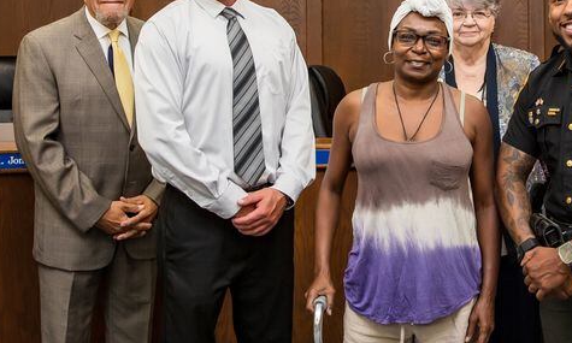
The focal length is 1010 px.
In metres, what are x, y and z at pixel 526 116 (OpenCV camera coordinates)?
(0.65, -0.15, 2.67)

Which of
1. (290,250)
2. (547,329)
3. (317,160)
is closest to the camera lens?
(547,329)

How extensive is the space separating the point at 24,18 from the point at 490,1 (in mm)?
3424

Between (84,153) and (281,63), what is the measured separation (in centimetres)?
80

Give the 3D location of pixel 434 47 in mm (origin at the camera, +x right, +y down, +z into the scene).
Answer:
(397, -333, 2683)

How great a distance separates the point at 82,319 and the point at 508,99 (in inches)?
63.1

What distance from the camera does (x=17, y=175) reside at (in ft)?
12.3

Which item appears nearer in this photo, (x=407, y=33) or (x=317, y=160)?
(x=407, y=33)

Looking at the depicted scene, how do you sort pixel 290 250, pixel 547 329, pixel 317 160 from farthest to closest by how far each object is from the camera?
pixel 317 160 → pixel 290 250 → pixel 547 329

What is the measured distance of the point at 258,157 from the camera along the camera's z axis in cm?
298

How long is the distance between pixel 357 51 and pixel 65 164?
2.87 meters

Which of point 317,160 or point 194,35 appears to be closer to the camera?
point 194,35

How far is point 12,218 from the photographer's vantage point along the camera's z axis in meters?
3.79

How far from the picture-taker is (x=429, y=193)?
267 cm

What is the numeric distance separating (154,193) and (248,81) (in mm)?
695

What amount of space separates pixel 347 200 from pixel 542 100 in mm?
1284

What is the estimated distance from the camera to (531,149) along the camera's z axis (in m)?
2.68

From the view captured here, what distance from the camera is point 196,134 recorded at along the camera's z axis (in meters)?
2.93

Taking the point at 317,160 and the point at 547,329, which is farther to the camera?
the point at 317,160

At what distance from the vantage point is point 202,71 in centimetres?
293

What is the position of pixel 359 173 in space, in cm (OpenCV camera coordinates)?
(20, 1, 273)

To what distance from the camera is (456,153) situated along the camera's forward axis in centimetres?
267

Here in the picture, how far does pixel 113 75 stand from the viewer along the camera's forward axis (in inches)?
137
